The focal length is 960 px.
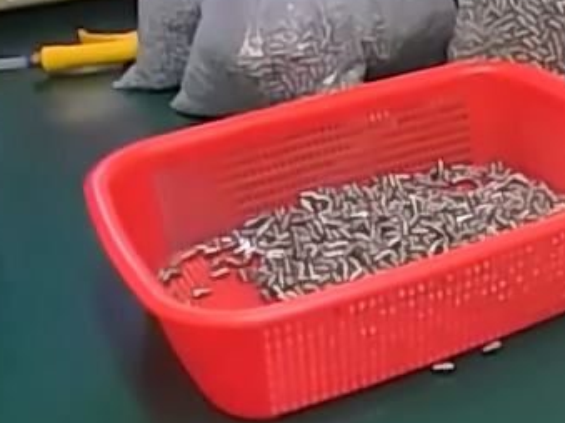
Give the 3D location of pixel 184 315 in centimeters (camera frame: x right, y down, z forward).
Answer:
(-4.0, 4.3, 40.6)

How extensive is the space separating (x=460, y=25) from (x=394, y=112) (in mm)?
124

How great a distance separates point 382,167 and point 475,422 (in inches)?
8.64

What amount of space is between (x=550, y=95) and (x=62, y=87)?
1.851 ft

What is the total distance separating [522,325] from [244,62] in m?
0.34

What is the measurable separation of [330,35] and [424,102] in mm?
133

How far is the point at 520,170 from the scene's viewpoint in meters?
0.62

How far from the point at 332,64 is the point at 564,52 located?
17.5 cm

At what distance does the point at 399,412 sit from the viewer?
1.500 feet

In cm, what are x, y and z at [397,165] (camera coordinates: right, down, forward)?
(7.6, -3.0, 62.9)

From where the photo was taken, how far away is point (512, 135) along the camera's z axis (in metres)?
0.61

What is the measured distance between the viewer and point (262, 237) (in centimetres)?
58.0

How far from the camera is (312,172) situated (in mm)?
622

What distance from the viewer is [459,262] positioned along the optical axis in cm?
42.2

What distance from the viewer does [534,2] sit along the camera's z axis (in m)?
0.65

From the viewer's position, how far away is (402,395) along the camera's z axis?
459 millimetres

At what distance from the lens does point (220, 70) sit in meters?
0.74

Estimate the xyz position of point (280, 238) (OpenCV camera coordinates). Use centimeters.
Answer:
(0.0, 1.6, 57.0)
